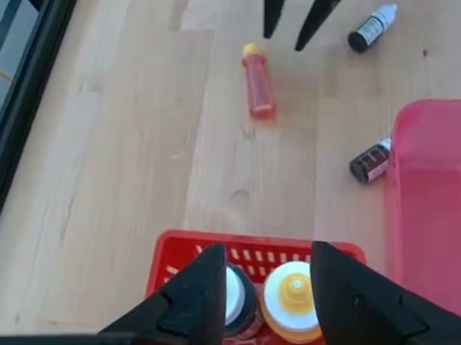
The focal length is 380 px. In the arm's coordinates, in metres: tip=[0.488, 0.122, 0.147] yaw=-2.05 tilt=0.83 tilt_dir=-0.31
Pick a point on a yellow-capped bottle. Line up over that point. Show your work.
Yellow-capped bottle: at (291, 301)
Going straight down, the gripper lands at: (277, 286)
Offset right in the picture ~ 0.004 m
Offset up in the picture ~ -0.006 m
Picture right, in the arm's axes = (cos(yaw), sin(yaw)) = (cos(-2.05), sin(-2.05)) = (-0.461, -0.887)
Picture up, in the arm's axes = (-sin(yaw), cos(yaw)) = (0.887, -0.461)
Move = offset right * picture right + offset up * picture up = 0.004 * (-0.461, -0.887) + (-0.006) * (0.887, -0.461) = (-0.007, -0.001) m
Target = tip + move = (0.488, 0.122) + (-0.007, -0.001) = (0.481, 0.121) m
Length of the move = sqrt((-0.007)**2 + (-0.001)**2) = 0.007 m
Lined up already (within 0.02 m)? 0.007 < 0.02, so yes
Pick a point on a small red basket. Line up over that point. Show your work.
Small red basket: at (258, 253)
Going straight down, the gripper lands at: (277, 286)
Offset right in the picture ~ -0.013 m
Offset up in the picture ~ 0.029 m
Picture right, in the arm's axes = (cos(yaw), sin(yaw)) = (cos(-2.05), sin(-2.05)) = (-0.461, -0.887)
Picture up, in the arm's axes = (-sin(yaw), cos(yaw)) = (0.887, -0.461)
Move = offset right * picture right + offset up * picture up = -0.013 * (-0.461, -0.887) + 0.029 * (0.887, -0.461) = (0.032, -0.002) m
Target = tip + move = (0.488, 0.122) + (0.032, -0.002) = (0.520, 0.120) m
Length of the move = sqrt(0.032**2 + (-0.002)**2) = 0.032 m
Lined up already (within 0.02 m)? 0.032 >= 0.02, so no
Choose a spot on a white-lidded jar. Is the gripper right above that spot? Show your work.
White-lidded jar: at (236, 298)
Going straight down, the gripper lands at: (277, 286)
Offset right in the picture ~ -0.017 m
Offset up in the picture ~ -0.003 m
Picture right, in the arm's axes = (cos(yaw), sin(yaw)) = (cos(-2.05), sin(-2.05)) = (-0.461, -0.887)
Picture up, in the arm's axes = (-sin(yaw), cos(yaw)) = (0.887, -0.461)
Move = offset right * picture right + offset up * picture up = -0.017 * (-0.461, -0.887) + (-0.003) * (0.887, -0.461) = (0.005, 0.016) m
Target = tip + move = (0.488, 0.122) + (0.005, 0.016) = (0.493, 0.138) m
Length of the move = sqrt(0.005**2 + 0.016**2) = 0.017 m
Lined up (within 0.02 m)? 0.017 < 0.02, so yes
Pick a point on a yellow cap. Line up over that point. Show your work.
Yellow cap: at (255, 49)
Going straight down, the gripper lands at: (277, 286)
Offset right in the picture ~ -0.014 m
Offset up in the picture ~ 0.210 m
Picture right, in the arm's axes = (cos(yaw), sin(yaw)) = (cos(-2.05), sin(-2.05)) = (-0.461, -0.887)
Picture up, in the arm's axes = (-sin(yaw), cos(yaw)) = (0.887, -0.461)
Move = offset right * picture right + offset up * picture up = -0.014 * (-0.461, -0.887) + 0.210 * (0.887, -0.461) = (0.193, -0.084) m
Target = tip + move = (0.488, 0.122) + (0.193, -0.084) = (0.681, 0.038) m
Length of the move = sqrt(0.193**2 + (-0.084)**2) = 0.210 m
Lined up already (within 0.02 m)? 0.210 >= 0.02, so no
